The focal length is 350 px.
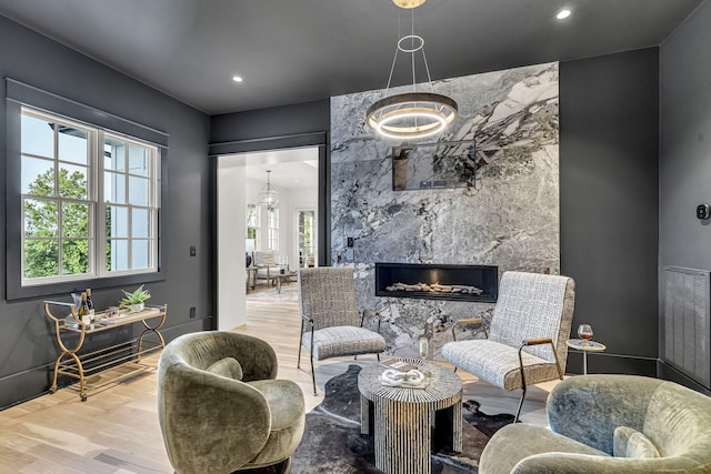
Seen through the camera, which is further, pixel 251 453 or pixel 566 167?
pixel 566 167

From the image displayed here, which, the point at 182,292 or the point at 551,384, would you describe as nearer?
the point at 551,384

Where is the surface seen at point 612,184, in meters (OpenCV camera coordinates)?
(2.41, -0.49, 3.26)

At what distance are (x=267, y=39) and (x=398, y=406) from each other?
3.00m

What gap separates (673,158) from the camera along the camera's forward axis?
2932 millimetres

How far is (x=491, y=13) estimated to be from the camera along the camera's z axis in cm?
265

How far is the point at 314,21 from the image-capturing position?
274 cm

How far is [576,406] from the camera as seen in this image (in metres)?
1.51

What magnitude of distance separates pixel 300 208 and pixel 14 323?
343 inches

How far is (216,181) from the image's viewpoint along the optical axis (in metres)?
4.78

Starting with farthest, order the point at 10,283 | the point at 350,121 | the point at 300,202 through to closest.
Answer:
the point at 300,202, the point at 350,121, the point at 10,283

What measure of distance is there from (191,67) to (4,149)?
167cm

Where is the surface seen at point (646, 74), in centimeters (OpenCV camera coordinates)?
(265, -148, 317)

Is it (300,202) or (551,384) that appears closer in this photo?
(551,384)

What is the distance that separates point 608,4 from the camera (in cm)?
255

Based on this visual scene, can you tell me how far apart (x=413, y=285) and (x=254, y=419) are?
8.57 ft

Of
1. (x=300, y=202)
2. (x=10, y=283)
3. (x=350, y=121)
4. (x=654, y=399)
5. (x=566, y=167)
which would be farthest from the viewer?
(x=300, y=202)

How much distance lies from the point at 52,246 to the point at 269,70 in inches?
102

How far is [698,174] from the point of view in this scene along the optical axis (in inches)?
104

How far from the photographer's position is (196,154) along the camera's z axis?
4.59 metres

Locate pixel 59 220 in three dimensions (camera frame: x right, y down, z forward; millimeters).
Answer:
(-2675, -151, 3145)

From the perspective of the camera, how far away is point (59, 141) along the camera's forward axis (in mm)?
3143

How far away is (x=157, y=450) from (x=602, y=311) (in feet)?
12.4
